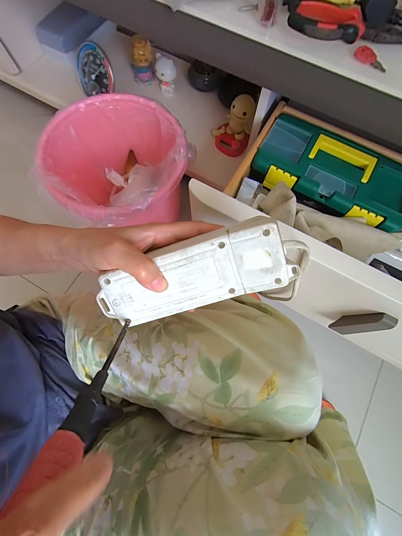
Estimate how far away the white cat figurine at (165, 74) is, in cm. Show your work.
Edge pixels: (165, 55), (165, 95)
Real size across the line of sight ≈ 10.6 cm
Size in pixels = 95 - 55 = 40 px
Focal length ≈ 230 px
Depth = focal length * real size / size in pixels = 230 * 10.6 / 40 = 61.0 cm
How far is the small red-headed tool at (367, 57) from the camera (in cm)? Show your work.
Edge pixels: (353, 53), (385, 70)
Real size across the line of sight ≈ 4.2 cm
Size in pixels = sqrt((385 - 353)^2 + (70 - 53)^2) = 36 px
Depth = focal length * real size / size in pixels = 230 * 4.2 / 36 = 26.8 cm
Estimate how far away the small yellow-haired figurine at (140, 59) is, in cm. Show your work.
Edge pixels: (141, 36), (141, 84)
Real size across the line of sight ≈ 12.7 cm
Size in pixels = 84 - 36 = 48 px
Depth = focal length * real size / size in pixels = 230 * 12.7 / 48 = 60.9 cm
